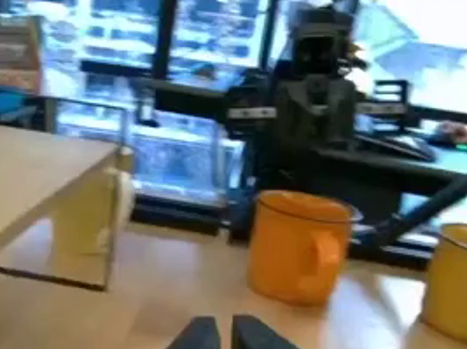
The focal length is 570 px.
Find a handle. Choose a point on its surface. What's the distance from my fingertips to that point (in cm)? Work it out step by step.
Where the fingertips would meet: at (220, 337), depth ~ 11.0 cm
Handle: at (327, 248), depth ~ 55.8 cm
Forward = object depth - fingertip depth = 55.8 - 11.0 = 44.8 cm
Right of the fingertips ~ 14.7 cm
Down from the fingertips ~ -0.9 cm
Total distance = sqrt(forward**2 + right**2 + down**2) = sqrt(44.8**2 + 14.7**2 + (-0.9)**2) = 47.2 cm
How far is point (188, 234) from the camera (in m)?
0.764
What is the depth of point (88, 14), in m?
2.987
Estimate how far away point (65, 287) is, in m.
0.557
